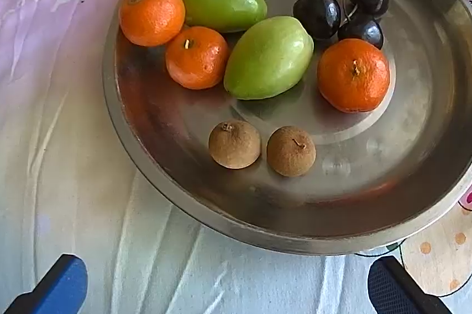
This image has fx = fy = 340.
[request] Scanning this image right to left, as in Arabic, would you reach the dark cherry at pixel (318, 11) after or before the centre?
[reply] before
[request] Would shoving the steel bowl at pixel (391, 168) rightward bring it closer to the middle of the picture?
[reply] no
